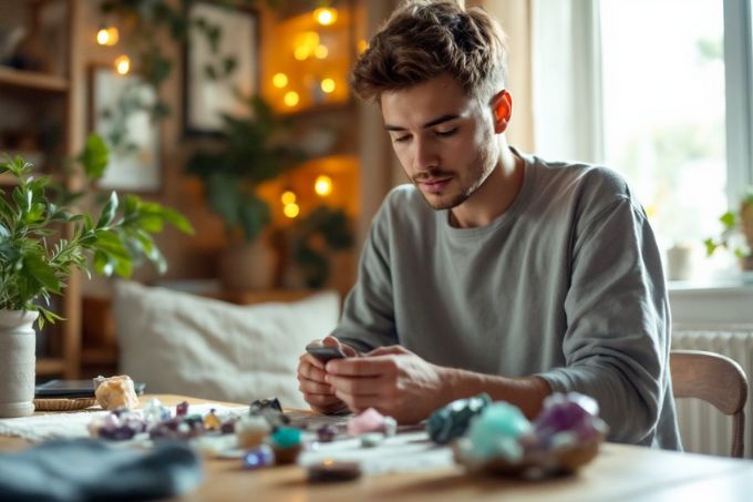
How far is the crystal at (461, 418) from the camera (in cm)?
92.0
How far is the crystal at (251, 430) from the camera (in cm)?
91.0
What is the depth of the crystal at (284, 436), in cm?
84.3
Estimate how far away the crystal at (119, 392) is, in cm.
133.4
